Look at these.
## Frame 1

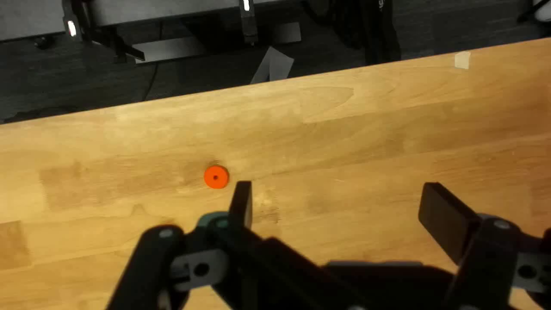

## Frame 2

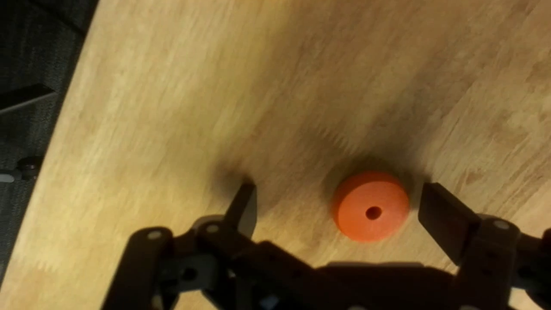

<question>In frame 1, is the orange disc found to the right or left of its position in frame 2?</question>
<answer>left</answer>
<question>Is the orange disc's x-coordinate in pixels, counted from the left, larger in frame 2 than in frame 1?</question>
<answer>yes</answer>
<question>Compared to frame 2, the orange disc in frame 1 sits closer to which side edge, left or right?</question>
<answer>left</answer>
